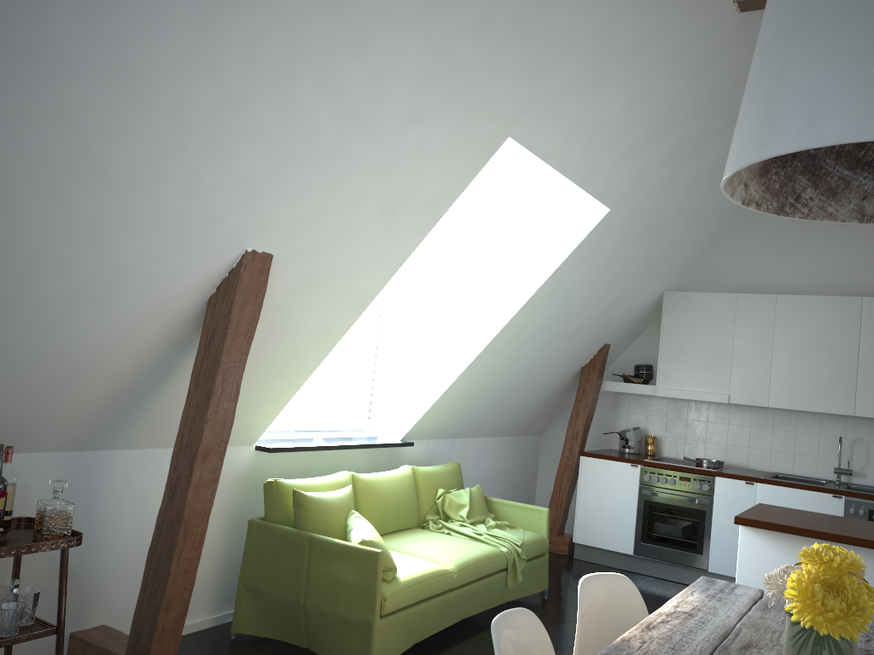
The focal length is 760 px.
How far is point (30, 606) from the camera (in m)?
2.671
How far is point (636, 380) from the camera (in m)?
6.780
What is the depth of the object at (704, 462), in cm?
633.0
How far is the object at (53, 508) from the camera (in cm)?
272.8
